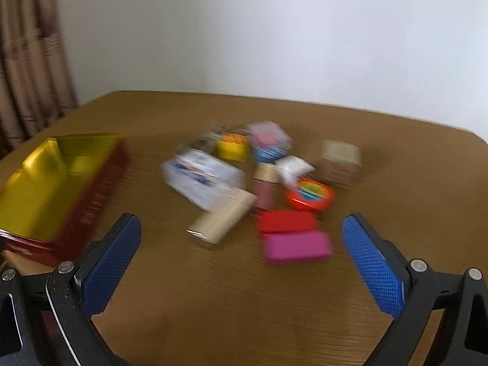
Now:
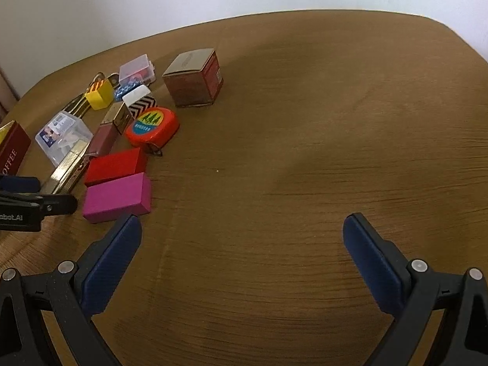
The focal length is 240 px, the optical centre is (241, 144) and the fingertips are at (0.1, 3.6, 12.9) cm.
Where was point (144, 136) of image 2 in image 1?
[314, 203]
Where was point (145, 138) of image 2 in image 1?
[315, 205]
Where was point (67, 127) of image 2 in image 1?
[221, 172]
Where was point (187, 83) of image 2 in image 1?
[343, 170]
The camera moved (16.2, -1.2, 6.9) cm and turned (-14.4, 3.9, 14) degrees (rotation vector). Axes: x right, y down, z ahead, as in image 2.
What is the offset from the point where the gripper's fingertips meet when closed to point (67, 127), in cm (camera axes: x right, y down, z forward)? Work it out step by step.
Match in image 1: (221, 172)
Lens distortion: too large to triangulate
Depth by eye ≈ 24.0 cm
Right of the camera ≈ -21.8 cm
Down from the camera ≈ -2.1 cm
Offset = (right, down, depth) - fingertips = (-21.8, -2.1, 24.0) - (0.1, 3.6, 12.9) = (-21.9, -5.7, 11.1) cm
Would the fingertips close on that exact spot? no
